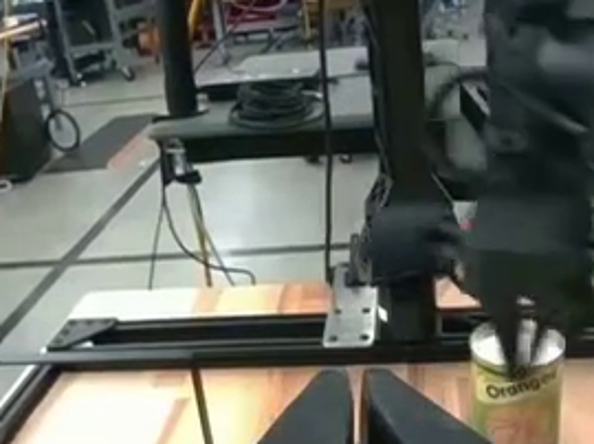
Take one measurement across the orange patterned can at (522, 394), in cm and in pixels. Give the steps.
Physical size ≈ 6.1 cm
Opposite edges: (474, 394), (559, 394)
Size in pixels = 559 − 474 = 85 px
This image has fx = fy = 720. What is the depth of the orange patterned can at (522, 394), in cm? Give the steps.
Depth = focal length × physical size ÷ size in pixels = 720 × 6.1 ÷ 85 = 51.7 cm
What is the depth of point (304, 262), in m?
2.792
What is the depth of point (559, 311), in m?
0.394
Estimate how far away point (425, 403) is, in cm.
9.0
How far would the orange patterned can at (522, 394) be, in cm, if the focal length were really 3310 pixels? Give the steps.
Depth = focal length × physical size ÷ size in pixels = 3310 × 6.1 ÷ 85 = 237.5 cm
